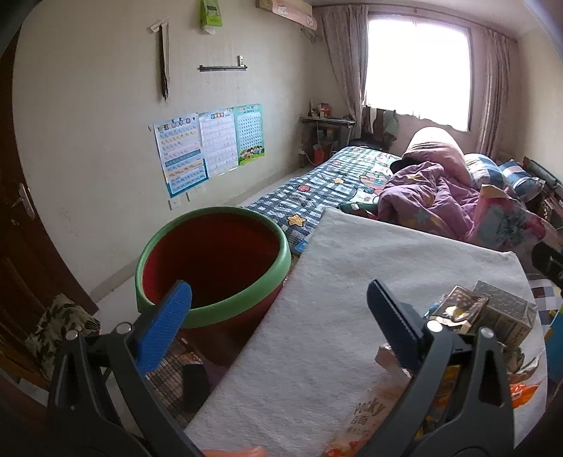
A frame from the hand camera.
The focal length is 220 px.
<question>Which one is farther, camera-wise: point [198, 275] or point [235, 84]?</question>
<answer>point [235, 84]</answer>
<question>Which one is farther, camera-wise: point [112, 299] or point [321, 118]?</question>
<answer>point [321, 118]</answer>
<question>Which one is farther, camera-wise: point [133, 185] or point [358, 175]?</question>
<answer>point [358, 175]</answer>
<question>How far away from the viewer does point [256, 150] sit, in m?</question>
<answer>2.16 meters</answer>
<question>What is the distance between point [198, 275] and point [358, 175], measured point to point, in m?</question>
<answer>1.40 meters</answer>
<question>If you measured straight from point [321, 118] to point [133, 185] with a ruler, what would you get, in m?</question>
<answer>2.31 meters</answer>
<question>Estimate, in the real 3D scene, the distance from point [235, 84] to point [256, 150]. Report lengths in m.</question>
<answer>0.74 meters</answer>
